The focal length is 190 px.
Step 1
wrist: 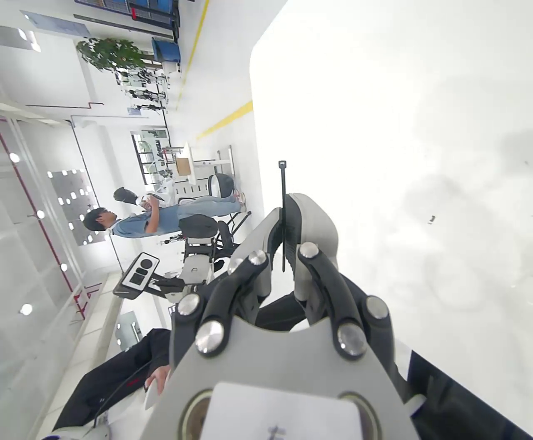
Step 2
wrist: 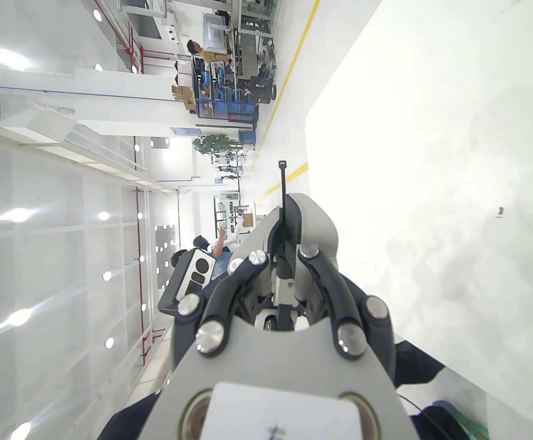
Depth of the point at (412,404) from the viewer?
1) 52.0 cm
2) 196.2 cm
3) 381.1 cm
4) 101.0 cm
4) 101.0 cm

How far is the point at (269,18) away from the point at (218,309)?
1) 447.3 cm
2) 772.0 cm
1) 447.3 cm

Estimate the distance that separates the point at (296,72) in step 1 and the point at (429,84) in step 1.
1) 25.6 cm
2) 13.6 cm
1) 25.6 cm

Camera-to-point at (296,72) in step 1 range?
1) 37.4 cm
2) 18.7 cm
1) 37.4 cm

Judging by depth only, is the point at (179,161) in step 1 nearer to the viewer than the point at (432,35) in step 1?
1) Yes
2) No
2) No

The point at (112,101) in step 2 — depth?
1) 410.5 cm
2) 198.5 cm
1) 410.5 cm

